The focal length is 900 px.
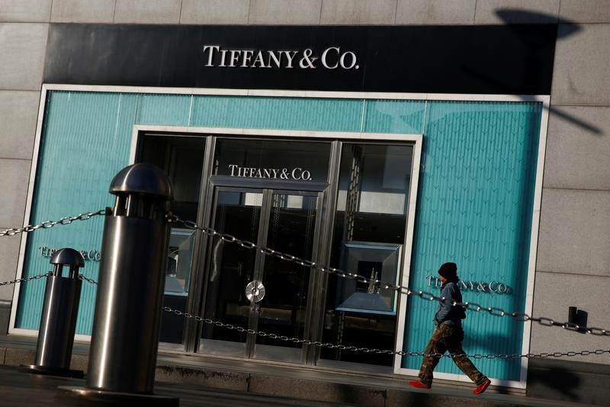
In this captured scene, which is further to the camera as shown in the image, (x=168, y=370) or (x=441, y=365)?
(x=441, y=365)

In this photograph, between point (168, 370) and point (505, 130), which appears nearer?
point (168, 370)

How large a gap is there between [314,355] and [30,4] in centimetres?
720

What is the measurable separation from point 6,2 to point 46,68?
4.49 ft

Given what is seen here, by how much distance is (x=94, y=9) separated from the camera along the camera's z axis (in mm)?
14047

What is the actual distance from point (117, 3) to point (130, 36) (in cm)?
61

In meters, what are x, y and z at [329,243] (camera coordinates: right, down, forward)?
(0.34, 0.57, 12.58)

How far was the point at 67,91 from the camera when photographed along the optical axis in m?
14.0

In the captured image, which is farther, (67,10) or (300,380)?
(67,10)

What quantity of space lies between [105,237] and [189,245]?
852cm

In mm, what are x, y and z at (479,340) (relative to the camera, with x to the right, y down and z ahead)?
(2291, 1805, 11820)

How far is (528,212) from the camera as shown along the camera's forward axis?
39.0 feet

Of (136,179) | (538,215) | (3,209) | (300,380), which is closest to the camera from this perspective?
(136,179)

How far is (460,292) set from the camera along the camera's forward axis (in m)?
11.0

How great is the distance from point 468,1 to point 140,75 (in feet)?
16.4

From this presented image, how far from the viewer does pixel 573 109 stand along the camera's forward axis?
468 inches

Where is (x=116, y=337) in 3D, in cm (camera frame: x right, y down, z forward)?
(-97, 68, 460)

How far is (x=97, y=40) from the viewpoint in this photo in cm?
1398

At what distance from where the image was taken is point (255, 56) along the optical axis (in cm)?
1327

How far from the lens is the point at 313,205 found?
1283 cm

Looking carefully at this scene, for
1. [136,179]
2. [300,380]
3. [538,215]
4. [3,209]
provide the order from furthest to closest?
[3,209], [538,215], [300,380], [136,179]

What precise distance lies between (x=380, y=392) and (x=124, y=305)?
15.6 feet

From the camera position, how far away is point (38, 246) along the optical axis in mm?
13773
